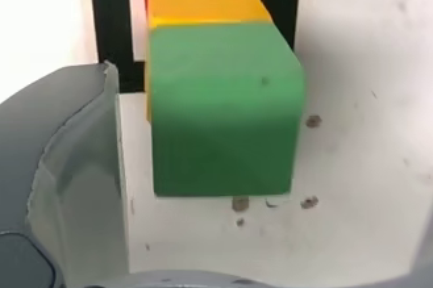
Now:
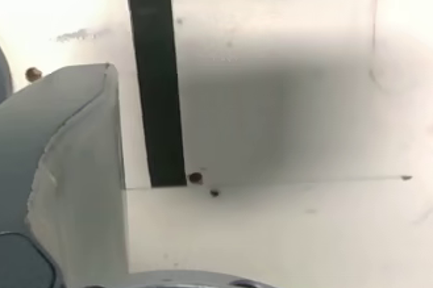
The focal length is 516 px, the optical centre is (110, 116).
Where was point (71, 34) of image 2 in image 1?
out of view
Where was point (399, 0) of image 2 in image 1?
out of view
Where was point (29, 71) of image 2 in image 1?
out of view
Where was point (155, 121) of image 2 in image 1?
out of view
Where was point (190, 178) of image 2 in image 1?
out of view
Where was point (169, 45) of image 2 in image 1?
out of view
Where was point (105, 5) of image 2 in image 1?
out of view
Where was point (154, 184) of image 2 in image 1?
out of view
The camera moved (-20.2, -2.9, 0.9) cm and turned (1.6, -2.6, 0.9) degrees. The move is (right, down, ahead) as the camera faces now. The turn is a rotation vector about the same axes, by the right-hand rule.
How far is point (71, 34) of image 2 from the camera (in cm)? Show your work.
Match in image 1: out of view, so can't triangulate
Estimated depth ≈ 25.0 cm
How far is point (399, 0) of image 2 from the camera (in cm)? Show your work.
Match in image 1: out of view, so can't triangulate
Estimated depth ≈ 22.9 cm
